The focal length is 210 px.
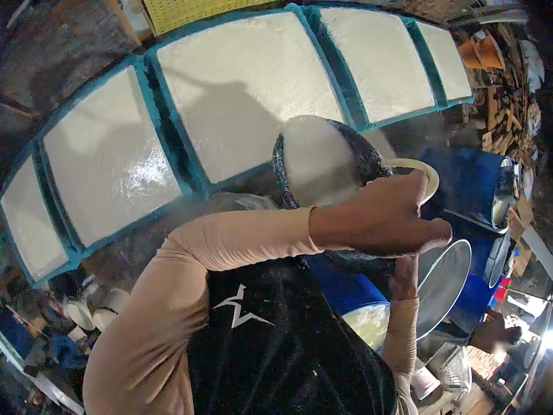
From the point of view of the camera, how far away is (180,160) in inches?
21.07

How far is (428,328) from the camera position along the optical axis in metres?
1.36

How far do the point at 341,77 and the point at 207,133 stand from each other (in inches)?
18.46

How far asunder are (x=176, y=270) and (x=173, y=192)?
42.1cm

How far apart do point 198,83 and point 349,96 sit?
47.2 cm

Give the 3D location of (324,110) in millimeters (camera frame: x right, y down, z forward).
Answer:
(153, -301, 600)

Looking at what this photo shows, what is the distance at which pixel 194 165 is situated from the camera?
551mm

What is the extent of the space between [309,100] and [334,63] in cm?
17.8

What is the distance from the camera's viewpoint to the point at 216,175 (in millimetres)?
575

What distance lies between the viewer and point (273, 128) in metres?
0.58

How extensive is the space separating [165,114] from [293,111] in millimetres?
373

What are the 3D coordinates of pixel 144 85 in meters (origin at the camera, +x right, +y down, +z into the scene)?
(-0.379, -0.357, 0.448)

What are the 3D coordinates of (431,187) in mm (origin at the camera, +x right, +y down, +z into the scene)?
(206, -27, 224)

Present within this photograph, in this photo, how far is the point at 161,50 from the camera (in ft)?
1.41

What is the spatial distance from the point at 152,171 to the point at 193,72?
31.2 cm

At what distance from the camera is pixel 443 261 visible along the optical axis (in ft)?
4.07

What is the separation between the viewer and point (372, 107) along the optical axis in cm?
62.3

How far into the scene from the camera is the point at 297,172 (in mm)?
496
